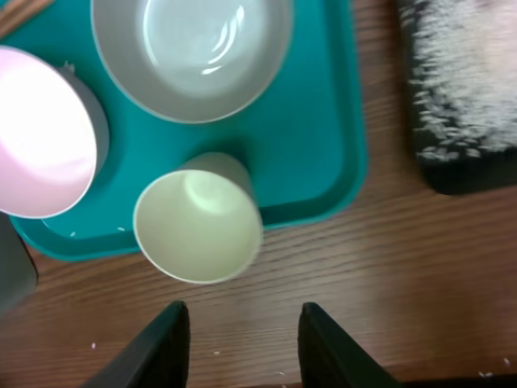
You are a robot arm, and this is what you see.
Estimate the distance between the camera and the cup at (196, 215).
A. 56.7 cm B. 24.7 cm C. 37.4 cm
B
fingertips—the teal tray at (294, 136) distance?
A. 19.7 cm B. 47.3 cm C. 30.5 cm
A
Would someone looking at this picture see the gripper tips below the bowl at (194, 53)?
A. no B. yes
B
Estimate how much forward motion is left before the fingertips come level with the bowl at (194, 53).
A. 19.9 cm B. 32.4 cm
A
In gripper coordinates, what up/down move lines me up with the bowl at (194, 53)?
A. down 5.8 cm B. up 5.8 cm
B
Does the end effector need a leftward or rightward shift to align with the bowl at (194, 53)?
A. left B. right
A
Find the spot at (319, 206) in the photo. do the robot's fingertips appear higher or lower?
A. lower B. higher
A
